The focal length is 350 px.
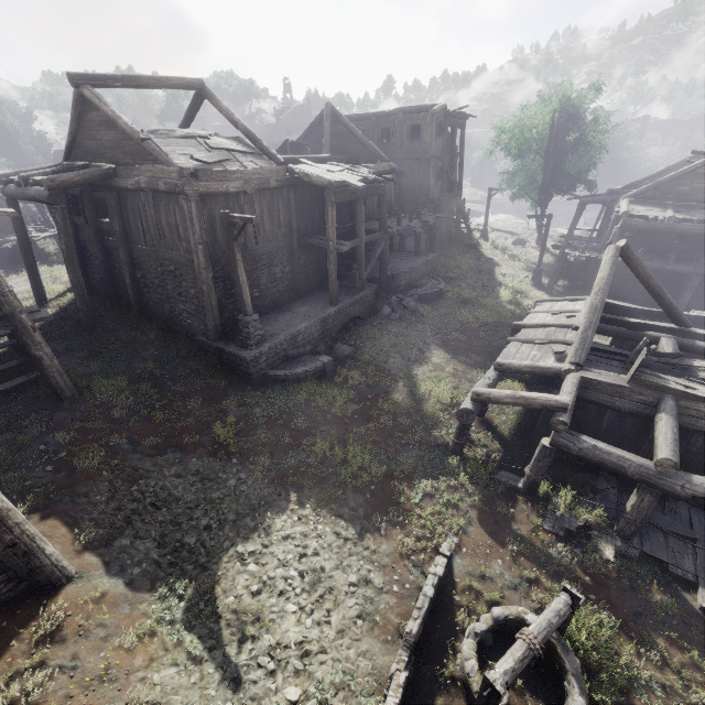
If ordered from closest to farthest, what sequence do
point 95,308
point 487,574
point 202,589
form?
1. point 202,589
2. point 487,574
3. point 95,308

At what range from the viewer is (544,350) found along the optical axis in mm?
12633

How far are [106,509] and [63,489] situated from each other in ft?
3.21

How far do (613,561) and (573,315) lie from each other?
381 inches

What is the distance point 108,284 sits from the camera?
16.5m

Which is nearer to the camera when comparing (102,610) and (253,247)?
(102,610)

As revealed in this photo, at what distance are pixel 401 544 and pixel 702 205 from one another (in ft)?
86.7

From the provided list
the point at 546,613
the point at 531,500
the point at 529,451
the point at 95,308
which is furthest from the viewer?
the point at 95,308

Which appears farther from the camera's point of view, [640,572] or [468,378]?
[468,378]

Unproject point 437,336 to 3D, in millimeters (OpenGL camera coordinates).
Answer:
(4318, 808, -17828)

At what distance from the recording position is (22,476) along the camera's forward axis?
7.59 m

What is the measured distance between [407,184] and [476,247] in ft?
29.8

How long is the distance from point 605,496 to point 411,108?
82.5 feet

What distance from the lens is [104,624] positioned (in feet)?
19.8

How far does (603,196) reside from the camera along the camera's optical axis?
2725 centimetres

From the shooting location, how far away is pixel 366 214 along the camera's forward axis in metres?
21.1

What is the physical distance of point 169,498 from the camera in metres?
8.88

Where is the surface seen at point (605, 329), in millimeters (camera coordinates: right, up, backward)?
(9845, 879, -13727)

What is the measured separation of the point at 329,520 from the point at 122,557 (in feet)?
14.9

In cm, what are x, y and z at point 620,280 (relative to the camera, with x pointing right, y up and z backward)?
(1817, 489, -2388)

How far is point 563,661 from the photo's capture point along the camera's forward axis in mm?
6234

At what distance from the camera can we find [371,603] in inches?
299
